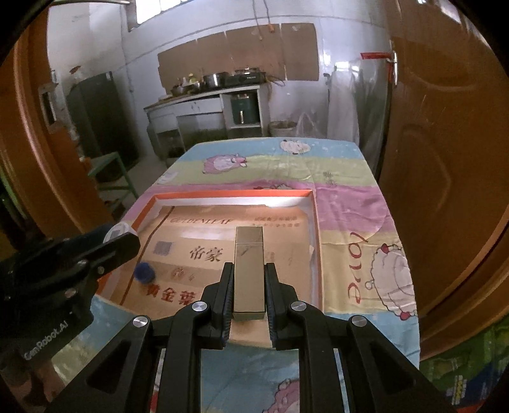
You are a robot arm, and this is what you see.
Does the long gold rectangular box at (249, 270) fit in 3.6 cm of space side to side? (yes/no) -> yes
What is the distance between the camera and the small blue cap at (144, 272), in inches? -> 9.4
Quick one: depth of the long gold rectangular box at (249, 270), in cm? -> 11.0
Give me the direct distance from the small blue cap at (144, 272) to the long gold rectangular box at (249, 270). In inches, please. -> 8.0
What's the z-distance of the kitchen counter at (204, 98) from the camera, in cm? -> 144.8
